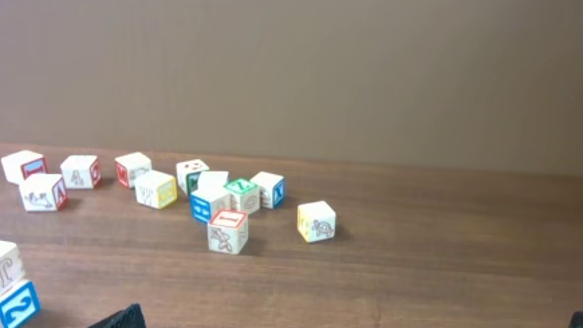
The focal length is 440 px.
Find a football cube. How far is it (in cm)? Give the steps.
Location: (42, 188)
Endpoints: (43, 174), (43, 210)
Size in pixels = 210 - 174 = 36 px
Physical size: about 3.8 cm
Depth = focal length * physical size / size in pixels = 440 * 3.8 / 36 = 46.4 cm
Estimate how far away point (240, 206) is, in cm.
46.6
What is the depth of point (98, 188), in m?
0.51
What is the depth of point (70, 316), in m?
0.33
